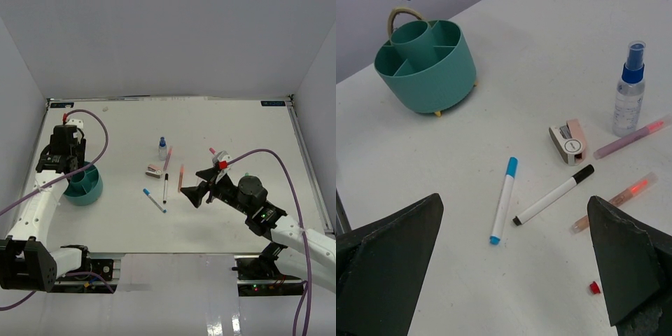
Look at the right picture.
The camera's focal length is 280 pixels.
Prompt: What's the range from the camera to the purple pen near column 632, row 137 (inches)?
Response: Looks like 14.4 in.

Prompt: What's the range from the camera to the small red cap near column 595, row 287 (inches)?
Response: Looks like 10.9 in.

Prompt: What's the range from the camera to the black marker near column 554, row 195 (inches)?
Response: Looks like 13.5 in.

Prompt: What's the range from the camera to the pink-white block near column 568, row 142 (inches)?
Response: Looks like 14.1 in.

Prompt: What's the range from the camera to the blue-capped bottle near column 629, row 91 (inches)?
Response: Looks like 12.3 in.

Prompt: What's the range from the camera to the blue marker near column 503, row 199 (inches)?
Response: Looks like 13.9 in.

